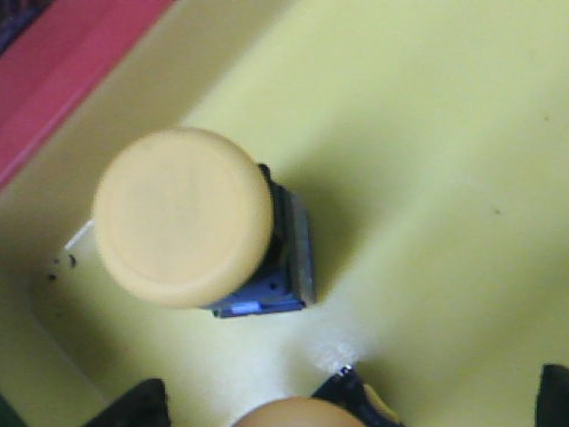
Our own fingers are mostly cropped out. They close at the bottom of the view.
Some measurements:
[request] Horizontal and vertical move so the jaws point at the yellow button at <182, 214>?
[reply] Left 3.6 cm, up 4.0 cm
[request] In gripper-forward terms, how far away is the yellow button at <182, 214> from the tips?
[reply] Approximately 1.2 cm
